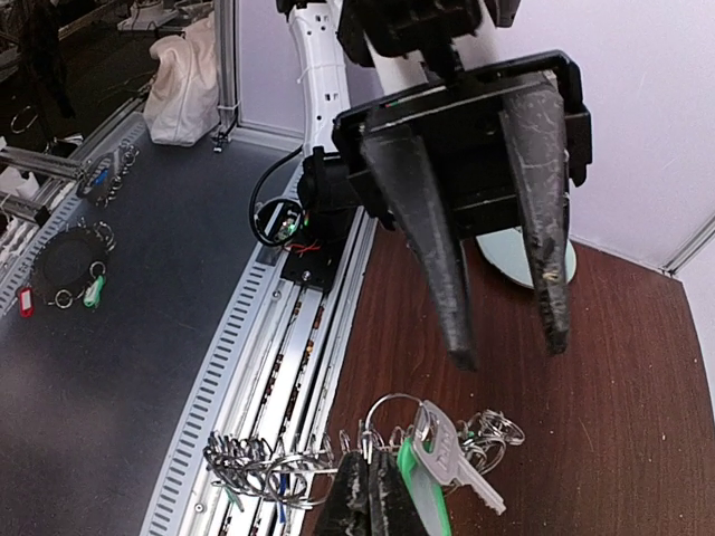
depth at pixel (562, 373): 47 centimeters
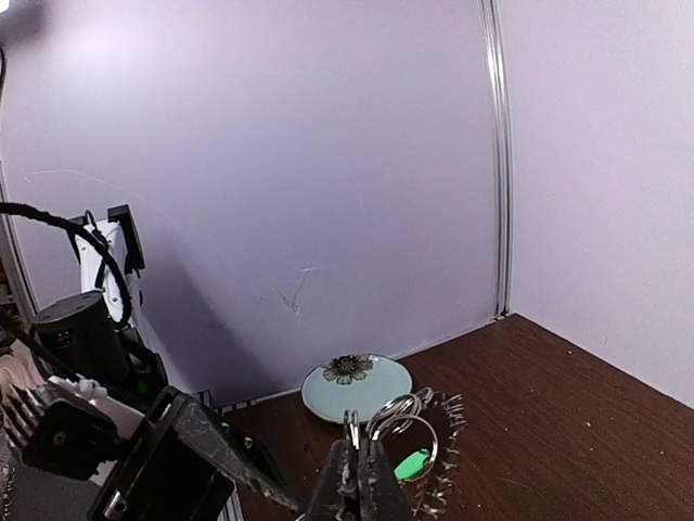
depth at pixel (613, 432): 43 centimeters
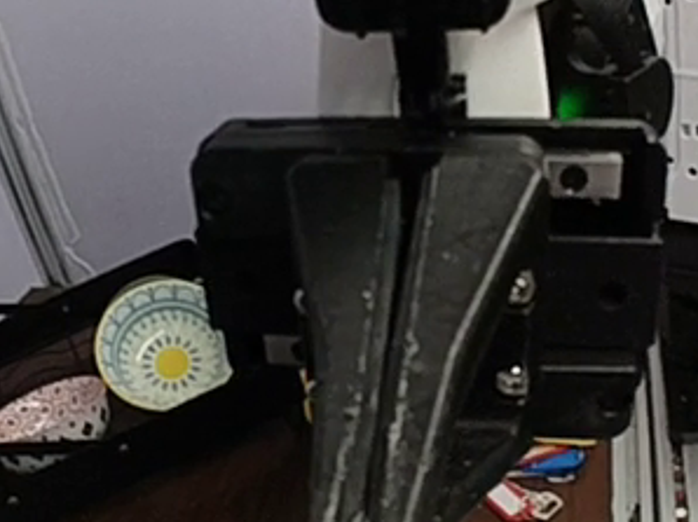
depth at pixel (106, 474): 57 centimeters
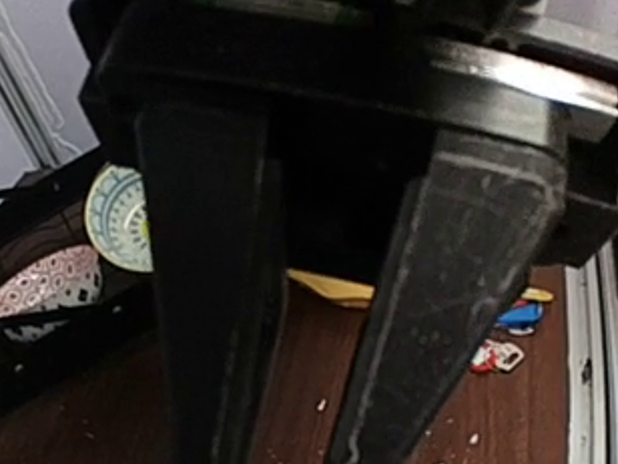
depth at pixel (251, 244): 9 centimeters
